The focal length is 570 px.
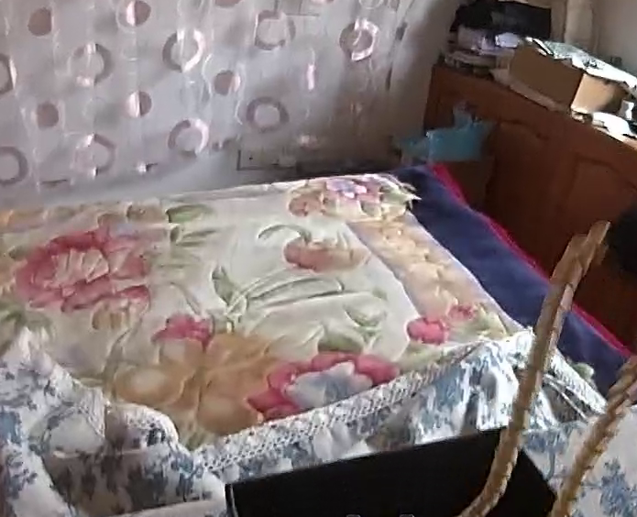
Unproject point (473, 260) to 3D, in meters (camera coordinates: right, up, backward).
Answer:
(0.315, 0.001, -1.132)

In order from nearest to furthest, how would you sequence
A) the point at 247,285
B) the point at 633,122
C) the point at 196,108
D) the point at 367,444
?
1. the point at 367,444
2. the point at 247,285
3. the point at 633,122
4. the point at 196,108

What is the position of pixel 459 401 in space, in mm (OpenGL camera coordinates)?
(159, -159, -608)

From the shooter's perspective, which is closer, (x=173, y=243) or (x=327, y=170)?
(x=173, y=243)

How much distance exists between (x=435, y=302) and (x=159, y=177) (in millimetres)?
1326

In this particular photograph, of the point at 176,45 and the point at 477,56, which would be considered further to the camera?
the point at 477,56

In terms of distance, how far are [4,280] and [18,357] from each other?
0.29 m

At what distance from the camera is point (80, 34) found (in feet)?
5.36

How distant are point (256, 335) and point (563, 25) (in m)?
1.73

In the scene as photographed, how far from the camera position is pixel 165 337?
0.81 m

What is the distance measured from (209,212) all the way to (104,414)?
680 mm

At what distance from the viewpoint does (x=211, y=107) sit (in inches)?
76.11

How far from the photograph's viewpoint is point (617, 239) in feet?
0.41

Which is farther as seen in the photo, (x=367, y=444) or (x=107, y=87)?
(x=107, y=87)

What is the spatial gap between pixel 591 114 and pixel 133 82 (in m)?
1.45

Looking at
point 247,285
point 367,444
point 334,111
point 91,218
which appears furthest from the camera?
point 334,111

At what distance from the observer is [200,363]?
2.487ft

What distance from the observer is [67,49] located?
64.51 inches

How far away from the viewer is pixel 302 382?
732 mm

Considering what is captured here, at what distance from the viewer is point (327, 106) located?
80.75 inches

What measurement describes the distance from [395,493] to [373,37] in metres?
2.00

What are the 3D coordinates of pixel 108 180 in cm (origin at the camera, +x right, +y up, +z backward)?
(-73.9, 30.4, -190.2)

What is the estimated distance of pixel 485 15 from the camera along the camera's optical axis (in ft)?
6.35
